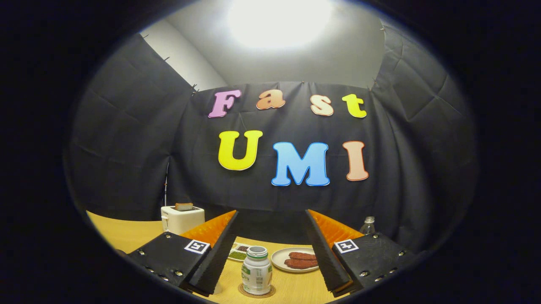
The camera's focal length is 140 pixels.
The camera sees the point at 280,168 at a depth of 82 centimetres.
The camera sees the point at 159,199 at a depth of 82 centimetres.
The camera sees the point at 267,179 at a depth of 82 centimetres.
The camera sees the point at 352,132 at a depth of 82 centimetres.
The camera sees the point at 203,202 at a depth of 85 centimetres.
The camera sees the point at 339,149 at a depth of 80 centimetres.
